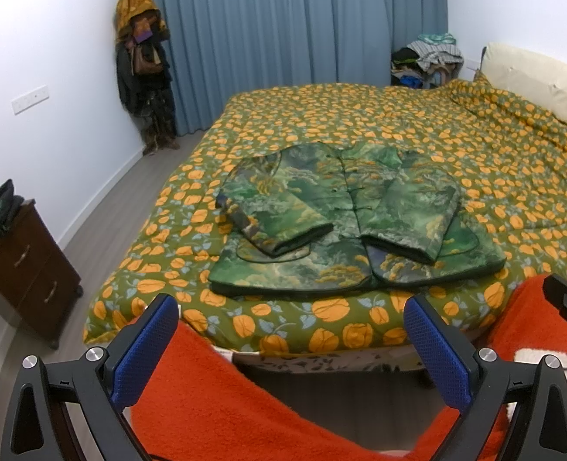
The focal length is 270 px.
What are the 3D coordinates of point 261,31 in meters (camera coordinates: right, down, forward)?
(-0.214, -1.851, 2.010)

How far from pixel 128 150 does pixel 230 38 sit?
1.458 metres

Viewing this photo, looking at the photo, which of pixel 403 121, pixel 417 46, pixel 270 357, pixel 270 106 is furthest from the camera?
pixel 417 46

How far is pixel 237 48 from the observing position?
212.2cm

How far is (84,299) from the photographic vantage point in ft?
3.530

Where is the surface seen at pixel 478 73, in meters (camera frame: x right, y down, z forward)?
(1.447, -1.146, 1.352)

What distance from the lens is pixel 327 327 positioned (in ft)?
1.230

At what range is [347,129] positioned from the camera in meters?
1.016

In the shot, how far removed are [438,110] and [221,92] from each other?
206.1cm

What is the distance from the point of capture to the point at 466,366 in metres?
0.063

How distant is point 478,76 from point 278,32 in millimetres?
1784

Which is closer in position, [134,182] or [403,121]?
[403,121]

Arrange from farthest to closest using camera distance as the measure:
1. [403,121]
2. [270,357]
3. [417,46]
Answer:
[417,46]
[403,121]
[270,357]

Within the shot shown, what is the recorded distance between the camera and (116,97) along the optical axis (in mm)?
1887

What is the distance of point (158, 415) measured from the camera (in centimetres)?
21.4

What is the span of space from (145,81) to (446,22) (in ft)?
10.002

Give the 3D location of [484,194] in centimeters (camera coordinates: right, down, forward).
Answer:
(58.3, -9.8, 61.7)

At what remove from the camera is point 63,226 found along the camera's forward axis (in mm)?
1431

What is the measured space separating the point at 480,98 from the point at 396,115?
65.8 cm

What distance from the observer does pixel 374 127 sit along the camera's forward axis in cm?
102.2

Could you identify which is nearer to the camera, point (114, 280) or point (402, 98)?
point (114, 280)

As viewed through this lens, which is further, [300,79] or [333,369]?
[300,79]

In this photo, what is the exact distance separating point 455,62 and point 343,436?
290.2 cm
